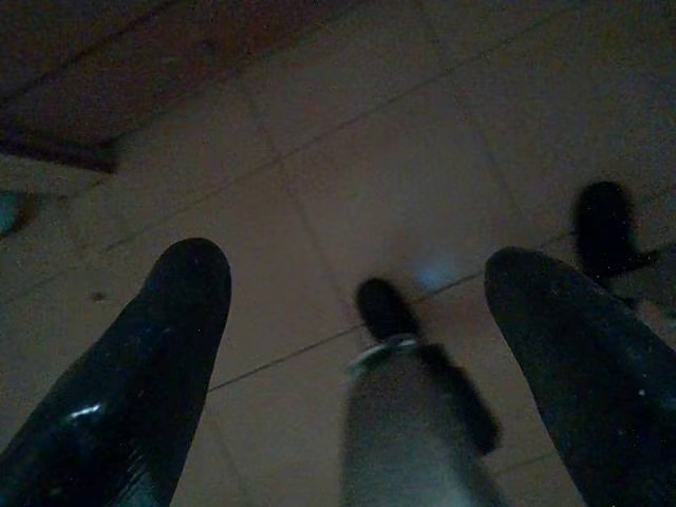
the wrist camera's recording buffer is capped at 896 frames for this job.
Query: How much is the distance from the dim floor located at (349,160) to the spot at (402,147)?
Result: 81 millimetres
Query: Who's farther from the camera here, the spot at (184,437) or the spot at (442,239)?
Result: the spot at (442,239)
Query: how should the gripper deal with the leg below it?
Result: don't grab it, stay still until the person moves away
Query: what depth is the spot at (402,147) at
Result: 632 millimetres
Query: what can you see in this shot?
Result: two dark gripper fingers, someone's leg, dark footwear, a tiled floor and reddish-brown furniture
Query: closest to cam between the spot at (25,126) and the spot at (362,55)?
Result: the spot at (25,126)
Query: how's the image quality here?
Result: it's very dark and grainy, with some blur.
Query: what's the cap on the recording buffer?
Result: 896 frames
